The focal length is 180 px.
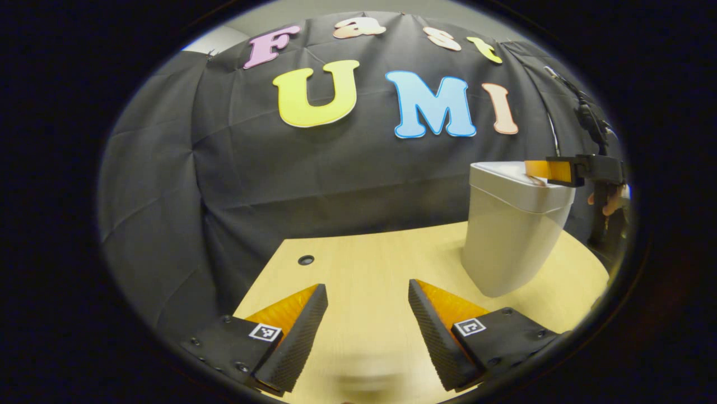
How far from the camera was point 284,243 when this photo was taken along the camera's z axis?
2.201 ft

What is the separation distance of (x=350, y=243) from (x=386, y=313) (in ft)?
1.114

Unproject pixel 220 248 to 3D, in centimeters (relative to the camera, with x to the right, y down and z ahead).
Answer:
(-77.6, 26.1, 75.2)

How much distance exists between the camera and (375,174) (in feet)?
2.048

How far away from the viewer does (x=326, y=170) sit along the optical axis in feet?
2.020

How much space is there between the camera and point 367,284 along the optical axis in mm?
421

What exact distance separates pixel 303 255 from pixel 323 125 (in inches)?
20.33

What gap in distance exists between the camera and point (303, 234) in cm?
71.6

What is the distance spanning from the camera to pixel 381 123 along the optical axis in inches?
21.90

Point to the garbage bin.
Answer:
(512,235)

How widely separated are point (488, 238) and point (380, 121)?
1.708 ft

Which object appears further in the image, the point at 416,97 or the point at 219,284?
the point at 219,284

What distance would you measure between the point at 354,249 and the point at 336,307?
25.5 centimetres

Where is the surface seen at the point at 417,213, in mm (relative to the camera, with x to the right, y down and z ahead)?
(227, 29, 684)

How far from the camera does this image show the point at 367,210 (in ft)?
2.219

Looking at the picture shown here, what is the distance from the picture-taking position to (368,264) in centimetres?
50.6

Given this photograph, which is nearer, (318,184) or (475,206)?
(475,206)

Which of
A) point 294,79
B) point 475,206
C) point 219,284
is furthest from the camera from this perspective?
point 219,284
